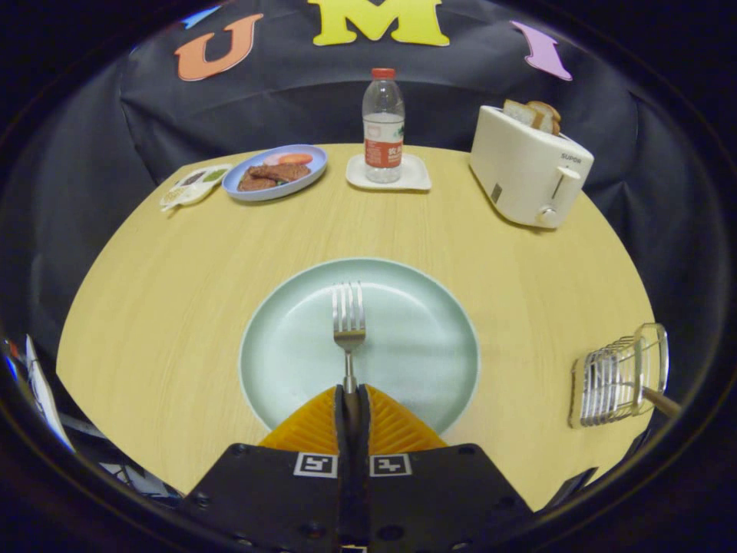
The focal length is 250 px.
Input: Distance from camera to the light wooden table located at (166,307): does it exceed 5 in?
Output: Yep.
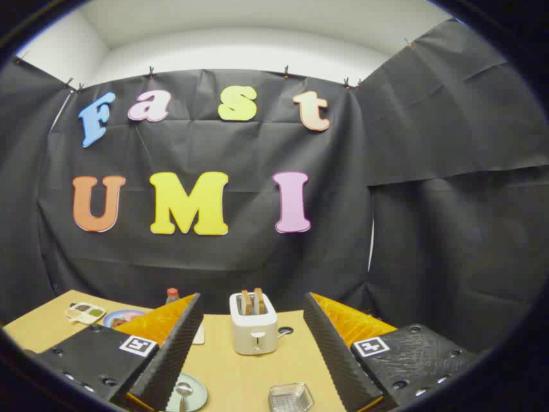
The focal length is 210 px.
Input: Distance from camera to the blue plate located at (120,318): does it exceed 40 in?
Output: Nope.
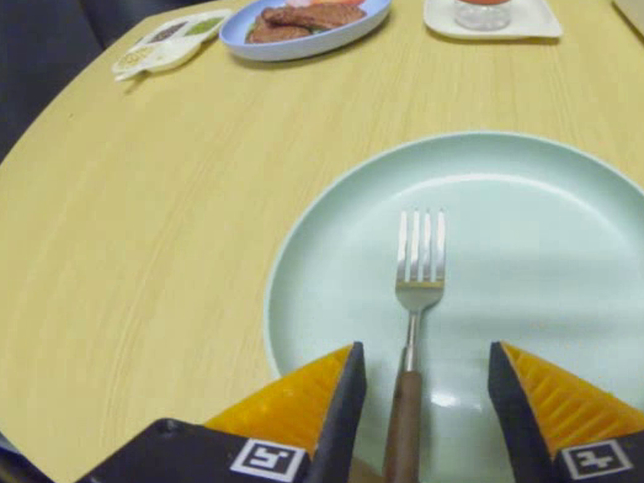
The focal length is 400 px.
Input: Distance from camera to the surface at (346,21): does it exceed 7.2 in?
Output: Yep.
